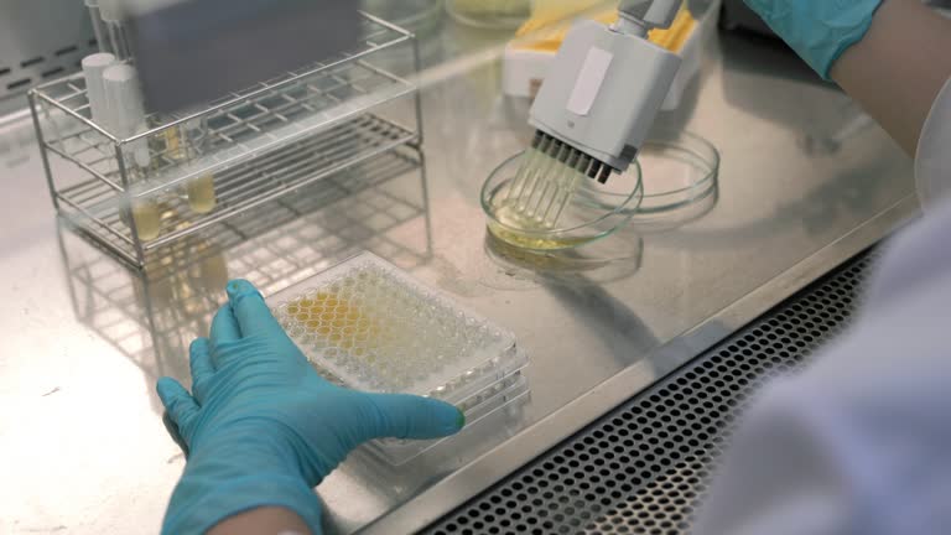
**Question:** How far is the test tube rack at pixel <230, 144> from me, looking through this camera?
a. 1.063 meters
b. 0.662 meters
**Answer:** a. 1.063 meters

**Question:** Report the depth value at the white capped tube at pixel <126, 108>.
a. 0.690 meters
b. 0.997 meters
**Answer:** b. 0.997 meters

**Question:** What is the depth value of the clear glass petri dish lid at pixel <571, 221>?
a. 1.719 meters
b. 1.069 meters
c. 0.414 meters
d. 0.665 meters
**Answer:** b. 1.069 meters

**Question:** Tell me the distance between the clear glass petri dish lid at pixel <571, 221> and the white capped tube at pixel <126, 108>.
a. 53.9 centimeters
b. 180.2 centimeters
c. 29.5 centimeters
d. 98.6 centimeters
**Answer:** c. 29.5 centimeters

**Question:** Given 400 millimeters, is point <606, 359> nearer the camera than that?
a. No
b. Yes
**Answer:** a. No

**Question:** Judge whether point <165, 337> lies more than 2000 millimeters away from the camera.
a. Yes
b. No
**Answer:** b. No

